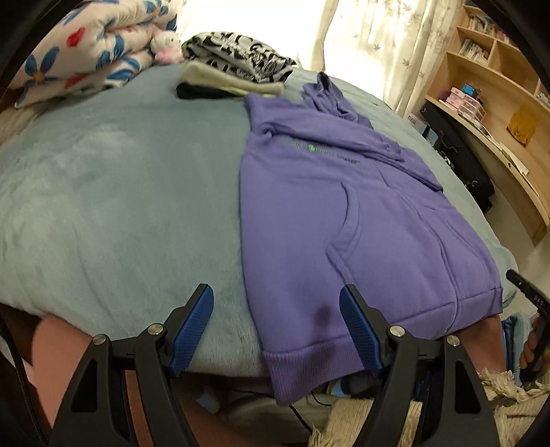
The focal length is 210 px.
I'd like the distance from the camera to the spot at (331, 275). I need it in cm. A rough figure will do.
That's 15 cm.
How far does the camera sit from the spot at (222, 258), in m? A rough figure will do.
It's about 0.15 m away.
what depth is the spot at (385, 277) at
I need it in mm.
The camera is 163 mm from the spot at (385, 277).
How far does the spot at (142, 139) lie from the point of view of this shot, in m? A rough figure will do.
The camera is 0.25 m from the spot at (142, 139).
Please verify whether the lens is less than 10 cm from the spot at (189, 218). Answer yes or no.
No
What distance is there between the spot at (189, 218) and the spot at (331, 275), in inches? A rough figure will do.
They're about 5 in apart.
